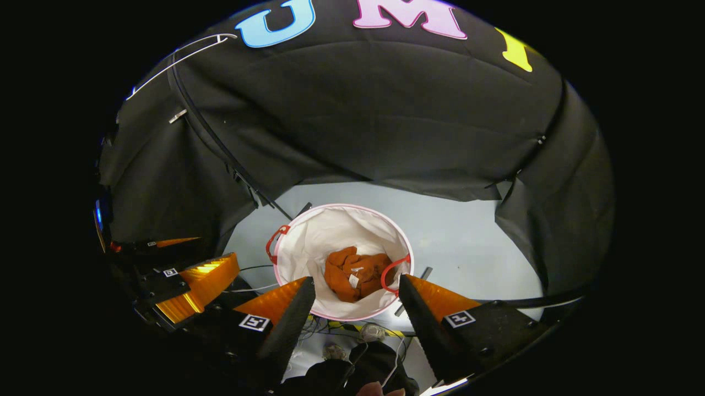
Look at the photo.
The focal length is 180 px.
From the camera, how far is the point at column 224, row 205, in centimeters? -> Looks like 108.3 cm.
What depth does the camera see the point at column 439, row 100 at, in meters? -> Estimated at 0.447 m.
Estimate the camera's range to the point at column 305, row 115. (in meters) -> Approximately 0.580 m.
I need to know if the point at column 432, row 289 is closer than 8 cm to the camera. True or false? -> False
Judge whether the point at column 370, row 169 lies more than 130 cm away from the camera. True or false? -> False
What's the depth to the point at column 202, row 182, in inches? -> Approximately 33.0 in.
